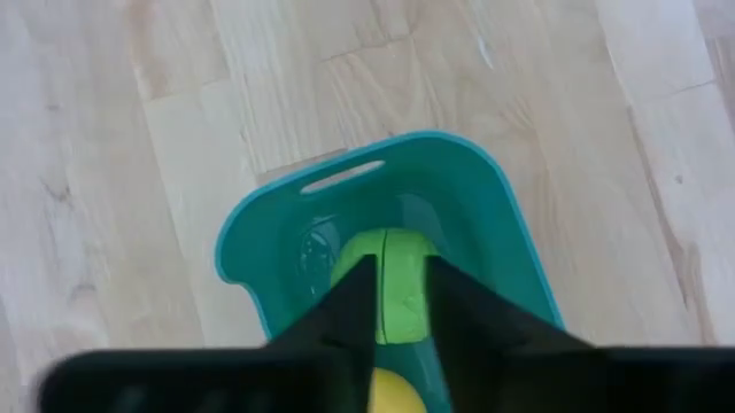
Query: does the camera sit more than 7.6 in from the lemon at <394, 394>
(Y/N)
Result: N.
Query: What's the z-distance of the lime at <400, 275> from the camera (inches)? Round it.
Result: Approx. 5 in.
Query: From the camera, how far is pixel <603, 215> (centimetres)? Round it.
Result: Approx. 18 cm.
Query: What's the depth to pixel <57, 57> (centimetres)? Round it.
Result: Approx. 18 cm.
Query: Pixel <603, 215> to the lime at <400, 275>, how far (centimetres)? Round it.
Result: Approx. 11 cm.
